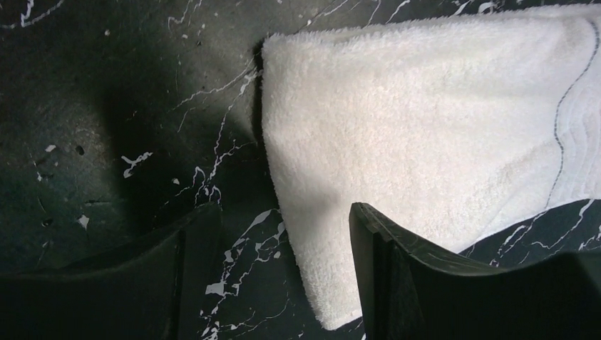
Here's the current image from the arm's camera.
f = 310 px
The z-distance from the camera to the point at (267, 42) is 5.4 in.
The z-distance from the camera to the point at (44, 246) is 5.3 in.
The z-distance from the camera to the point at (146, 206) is 5.8 in.
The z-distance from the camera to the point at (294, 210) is 6.3 in.
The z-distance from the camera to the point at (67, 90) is 4.9 in.
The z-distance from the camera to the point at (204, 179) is 6.0 in.
